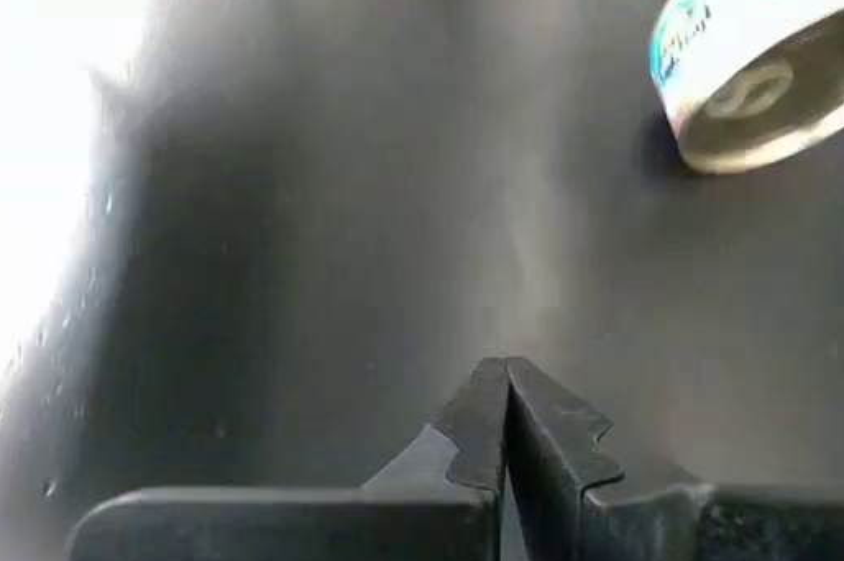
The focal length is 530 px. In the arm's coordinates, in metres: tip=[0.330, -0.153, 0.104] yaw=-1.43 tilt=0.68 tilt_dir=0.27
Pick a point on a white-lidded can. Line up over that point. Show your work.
White-lidded can: at (728, 63)
Going straight down, the gripper lands at: (515, 425)
Offset right in the picture ≈ 0.075 m
Offset up in the picture ≈ 0.111 m
Picture right, in the arm's axes = (cos(yaw), sin(yaw)) = (cos(-1.43), sin(-1.43)) = (0.140, -0.990)
Picture up, in the arm's axes = (-sin(yaw), cos(yaw)) = (0.990, 0.140)
Move = offset right × picture right + offset up × picture up = 0.075 × (0.140, -0.990) + 0.111 × (0.990, 0.140) = (0.120, -0.059) m
Target = tip + move = (0.330, -0.153) + (0.120, -0.059) = (0.450, -0.212) m
Distance to move = √(0.120² + (-0.059)²) = 0.134 m
Already lined up (within 0.02 m)? 0.134 ≥ 0.02, so no
